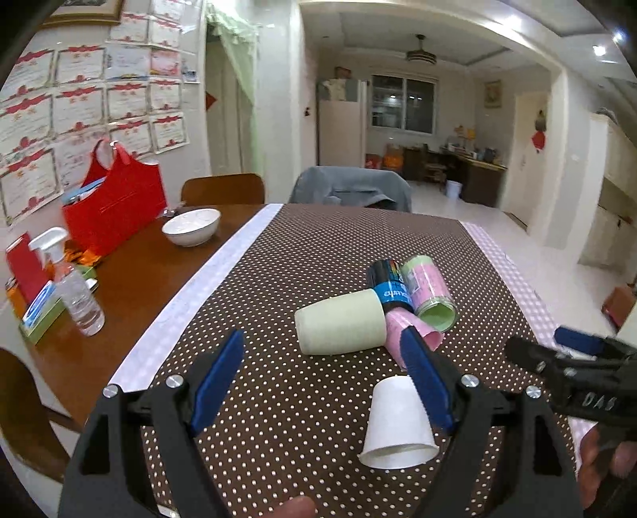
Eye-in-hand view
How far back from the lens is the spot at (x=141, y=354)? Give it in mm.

294 mm.

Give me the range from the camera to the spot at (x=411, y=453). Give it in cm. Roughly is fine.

18 cm.

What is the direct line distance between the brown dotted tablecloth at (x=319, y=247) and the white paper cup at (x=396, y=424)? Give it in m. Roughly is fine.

0.45 m.

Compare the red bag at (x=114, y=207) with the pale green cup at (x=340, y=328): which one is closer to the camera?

The pale green cup.

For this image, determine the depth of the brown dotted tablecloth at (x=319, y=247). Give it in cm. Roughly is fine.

58 cm.

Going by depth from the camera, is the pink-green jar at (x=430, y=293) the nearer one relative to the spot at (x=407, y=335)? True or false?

False.

